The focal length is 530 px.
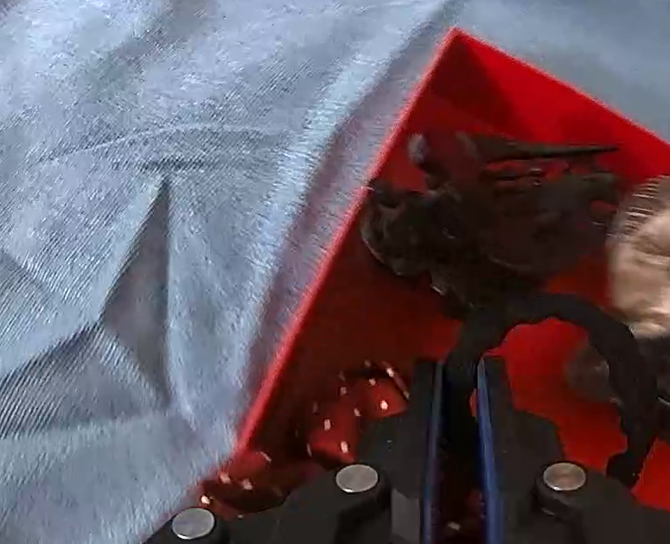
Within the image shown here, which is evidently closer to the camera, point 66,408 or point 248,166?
point 66,408

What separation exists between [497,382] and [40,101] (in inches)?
7.08

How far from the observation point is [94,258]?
15.2cm

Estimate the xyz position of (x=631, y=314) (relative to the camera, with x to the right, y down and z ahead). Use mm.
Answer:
(84, 13, 135)

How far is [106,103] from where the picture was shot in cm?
17.2

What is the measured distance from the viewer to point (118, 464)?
0.429 ft

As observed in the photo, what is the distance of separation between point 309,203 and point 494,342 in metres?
0.076

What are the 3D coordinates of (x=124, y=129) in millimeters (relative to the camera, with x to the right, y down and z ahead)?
(-75, -46, 170)

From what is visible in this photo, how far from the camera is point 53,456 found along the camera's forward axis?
0.128 m

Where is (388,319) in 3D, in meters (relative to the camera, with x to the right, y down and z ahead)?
(0.015, 0.013, 0.148)

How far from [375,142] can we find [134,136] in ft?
0.275

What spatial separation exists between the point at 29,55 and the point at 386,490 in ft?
0.663

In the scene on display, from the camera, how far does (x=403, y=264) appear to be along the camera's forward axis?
0.409 feet

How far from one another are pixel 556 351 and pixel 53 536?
16.0 cm

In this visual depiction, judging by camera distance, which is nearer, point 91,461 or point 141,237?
point 91,461

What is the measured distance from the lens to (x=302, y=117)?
0.179 meters

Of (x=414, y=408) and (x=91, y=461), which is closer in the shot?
(x=414, y=408)

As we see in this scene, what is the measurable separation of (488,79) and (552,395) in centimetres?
10.7

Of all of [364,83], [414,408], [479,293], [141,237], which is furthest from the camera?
[364,83]

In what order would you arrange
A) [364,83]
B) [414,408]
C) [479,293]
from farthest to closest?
[364,83], [479,293], [414,408]

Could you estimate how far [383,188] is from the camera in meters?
0.128

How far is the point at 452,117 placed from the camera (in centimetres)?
17.7

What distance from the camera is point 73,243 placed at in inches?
6.01
